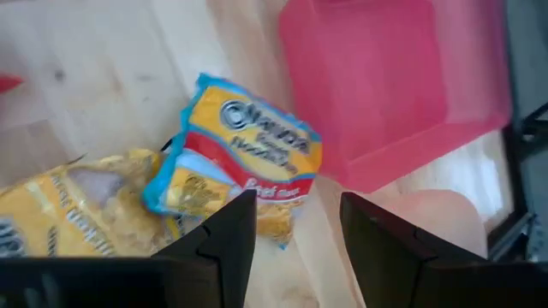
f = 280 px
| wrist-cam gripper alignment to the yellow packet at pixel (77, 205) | Left: 5.2 in; down: 1.3 in. |
